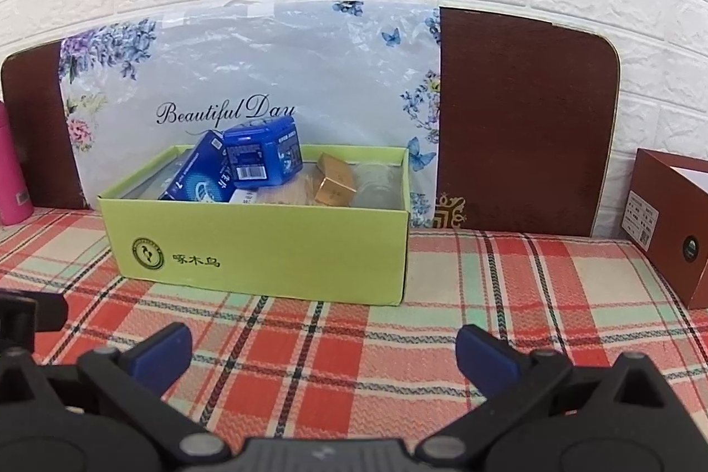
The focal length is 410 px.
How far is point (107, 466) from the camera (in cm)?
4.6
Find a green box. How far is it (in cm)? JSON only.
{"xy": [285, 250], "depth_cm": 32.4}
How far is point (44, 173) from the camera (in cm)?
53.5
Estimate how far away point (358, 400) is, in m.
0.255
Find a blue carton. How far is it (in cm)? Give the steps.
Pixel: (264, 153)
Opposite edges: (228, 160), (299, 146)
Size in the image = √((299 - 228)² + (160 - 146)²) = 72 px
True size ≈ 6.8 cm
Depth = focal length × true size / size in the image = 410 × 6.8 / 72 = 38.7 cm
